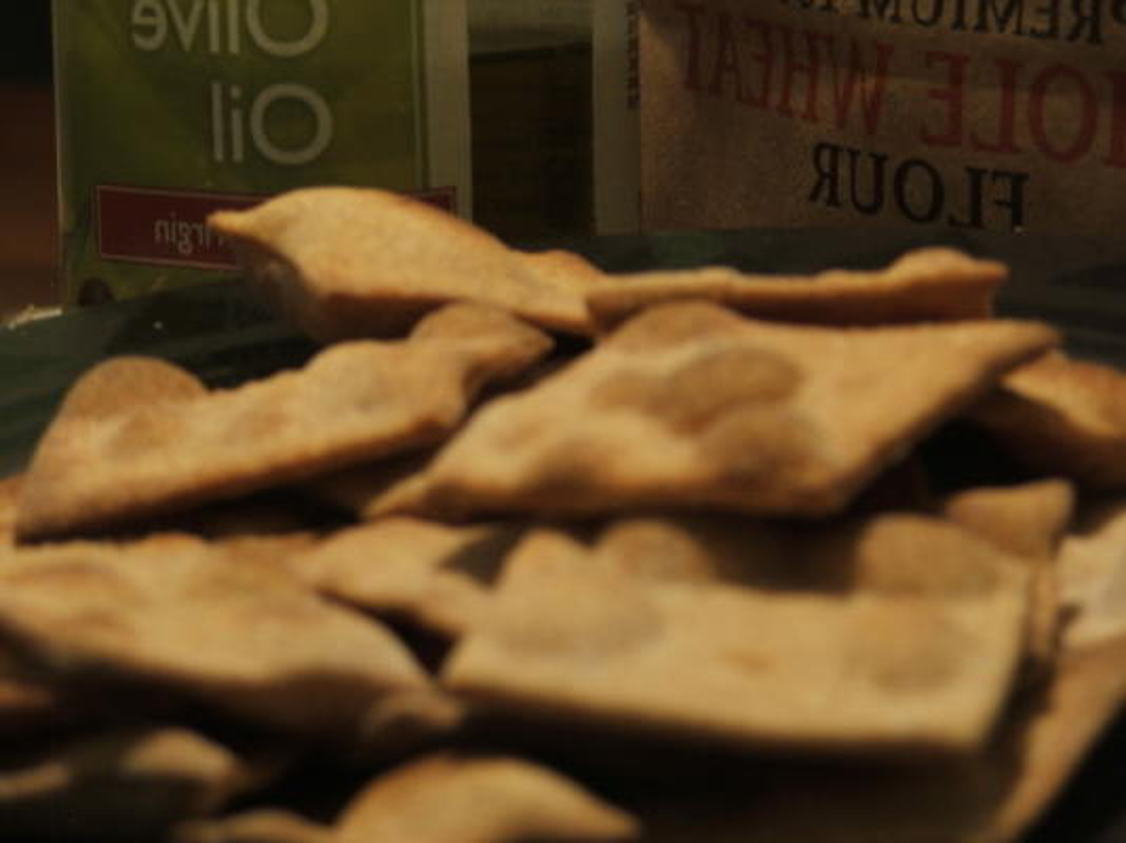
the cracker at pixel 724,418 camera range (m) = 0.263
